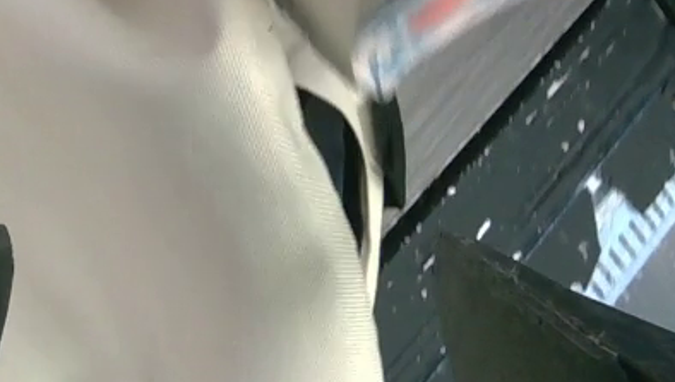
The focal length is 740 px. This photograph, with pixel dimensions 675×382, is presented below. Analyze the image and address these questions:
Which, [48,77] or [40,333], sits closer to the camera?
[48,77]

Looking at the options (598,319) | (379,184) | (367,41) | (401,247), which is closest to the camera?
(598,319)

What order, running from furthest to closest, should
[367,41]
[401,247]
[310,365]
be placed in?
[401,247], [310,365], [367,41]

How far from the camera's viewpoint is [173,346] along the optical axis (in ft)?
0.712

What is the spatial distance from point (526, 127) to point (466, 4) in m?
0.270

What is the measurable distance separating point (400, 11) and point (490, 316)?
0.068 metres

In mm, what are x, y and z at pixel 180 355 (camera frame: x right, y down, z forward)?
(-46, 48, 216)

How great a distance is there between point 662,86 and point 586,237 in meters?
0.106

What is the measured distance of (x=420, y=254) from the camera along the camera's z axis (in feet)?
1.313

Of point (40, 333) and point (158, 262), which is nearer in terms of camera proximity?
point (158, 262)

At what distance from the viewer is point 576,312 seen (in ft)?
0.343

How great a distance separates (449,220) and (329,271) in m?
0.233

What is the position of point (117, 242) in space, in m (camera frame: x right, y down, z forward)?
(-0.067, 0.016, 0.218)

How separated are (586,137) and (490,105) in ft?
0.223

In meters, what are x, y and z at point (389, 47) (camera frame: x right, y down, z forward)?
(0.011, -0.032, 0.168)

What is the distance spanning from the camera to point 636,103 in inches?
18.27

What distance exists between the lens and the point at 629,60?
18.15 inches

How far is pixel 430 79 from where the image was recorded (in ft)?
1.314

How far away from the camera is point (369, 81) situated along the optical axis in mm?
177

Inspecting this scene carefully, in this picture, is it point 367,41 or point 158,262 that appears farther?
point 158,262

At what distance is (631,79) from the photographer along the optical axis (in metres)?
0.461

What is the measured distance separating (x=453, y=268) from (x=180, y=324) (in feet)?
0.322

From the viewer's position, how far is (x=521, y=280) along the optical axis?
119 millimetres
